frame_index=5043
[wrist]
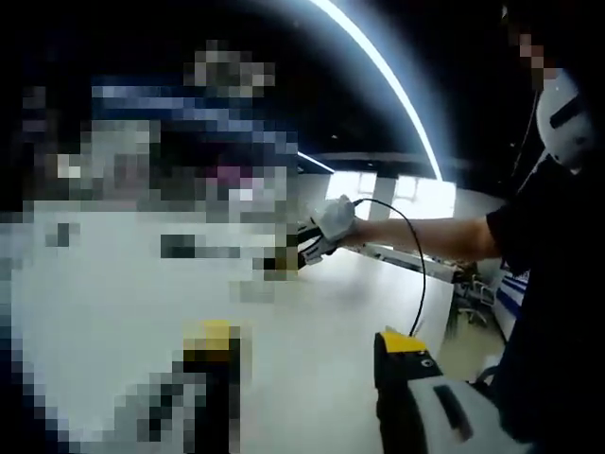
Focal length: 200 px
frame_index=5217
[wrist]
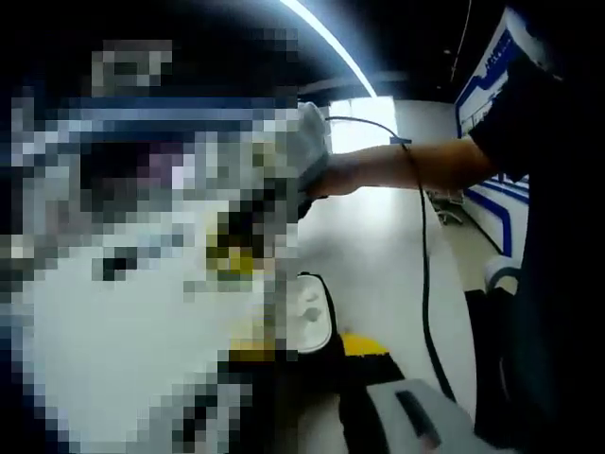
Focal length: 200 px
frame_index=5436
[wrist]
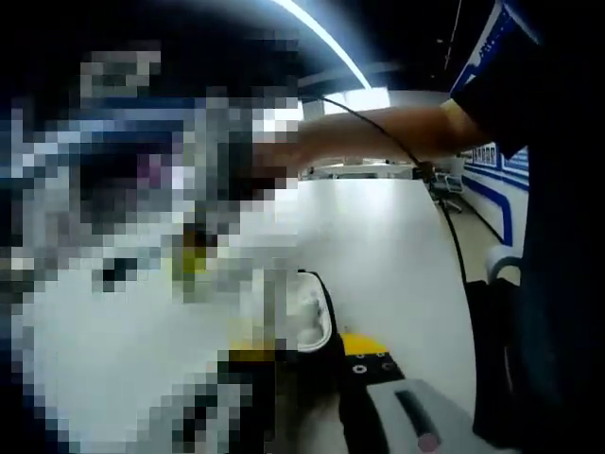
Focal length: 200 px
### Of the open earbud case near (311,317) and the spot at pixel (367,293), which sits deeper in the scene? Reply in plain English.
For the open earbud case near (311,317) versus the spot at pixel (367,293), the deeper object is the spot at pixel (367,293).

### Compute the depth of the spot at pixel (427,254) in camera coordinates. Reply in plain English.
From the viewpoint of this photo, the spot at pixel (427,254) is 20.9 cm away.

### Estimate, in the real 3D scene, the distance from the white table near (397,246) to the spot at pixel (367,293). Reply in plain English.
Measured point to point, the white table near (397,246) and the spot at pixel (367,293) are 10.2 cm apart.

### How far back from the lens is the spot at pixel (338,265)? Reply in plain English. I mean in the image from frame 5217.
The range from the camera to the spot at pixel (338,265) is 22.8 cm.

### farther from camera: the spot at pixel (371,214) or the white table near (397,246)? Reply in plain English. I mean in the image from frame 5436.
Between the spot at pixel (371,214) and the white table near (397,246), the greater distance from the camera belongs to the spot at pixel (371,214).

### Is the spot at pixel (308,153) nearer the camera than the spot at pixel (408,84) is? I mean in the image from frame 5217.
yes

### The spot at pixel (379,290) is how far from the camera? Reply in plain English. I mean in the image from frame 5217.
In camera coordinates, the spot at pixel (379,290) has a depth of 17.4 cm.

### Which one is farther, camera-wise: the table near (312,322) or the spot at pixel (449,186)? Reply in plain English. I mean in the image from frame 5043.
Ranking the table near (312,322) and the spot at pixel (449,186) by depth, the farther comes out as the spot at pixel (449,186).

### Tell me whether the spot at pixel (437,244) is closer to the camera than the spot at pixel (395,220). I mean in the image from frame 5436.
yes

